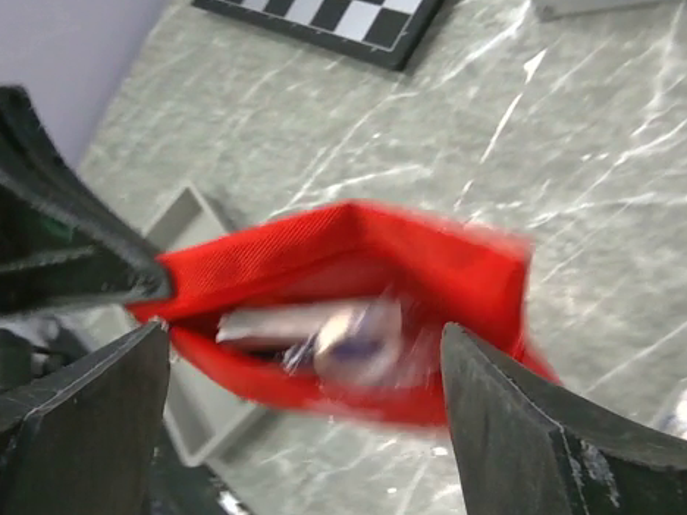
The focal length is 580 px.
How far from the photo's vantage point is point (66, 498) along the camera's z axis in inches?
3.52

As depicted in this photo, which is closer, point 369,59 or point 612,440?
point 612,440

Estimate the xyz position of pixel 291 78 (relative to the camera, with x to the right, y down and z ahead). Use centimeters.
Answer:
(-5.2, -17.8, 57.5)

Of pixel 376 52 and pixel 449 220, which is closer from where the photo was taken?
pixel 449 220

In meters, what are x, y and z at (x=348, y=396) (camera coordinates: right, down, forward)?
(0.002, 0.052, 0.216)

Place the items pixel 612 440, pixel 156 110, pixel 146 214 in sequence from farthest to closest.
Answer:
pixel 156 110 > pixel 146 214 > pixel 612 440

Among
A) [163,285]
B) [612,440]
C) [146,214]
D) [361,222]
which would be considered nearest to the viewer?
[612,440]

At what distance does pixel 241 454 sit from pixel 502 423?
1.391ft

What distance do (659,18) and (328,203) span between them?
281 mm

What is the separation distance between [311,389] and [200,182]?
1.394 feet

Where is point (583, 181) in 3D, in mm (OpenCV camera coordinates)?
(164, -52, 401)

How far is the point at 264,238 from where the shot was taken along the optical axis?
22.9 centimetres

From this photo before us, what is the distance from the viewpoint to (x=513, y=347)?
0.191m

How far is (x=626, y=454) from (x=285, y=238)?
17.1cm

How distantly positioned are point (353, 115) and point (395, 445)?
28.5 cm

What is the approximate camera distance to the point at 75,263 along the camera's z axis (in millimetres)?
249

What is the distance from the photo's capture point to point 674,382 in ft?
1.120

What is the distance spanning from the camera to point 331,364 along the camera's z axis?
222 millimetres

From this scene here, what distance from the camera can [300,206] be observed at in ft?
1.719

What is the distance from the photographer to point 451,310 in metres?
0.203

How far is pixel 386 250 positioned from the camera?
0.698ft

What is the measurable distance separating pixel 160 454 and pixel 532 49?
1.540 ft
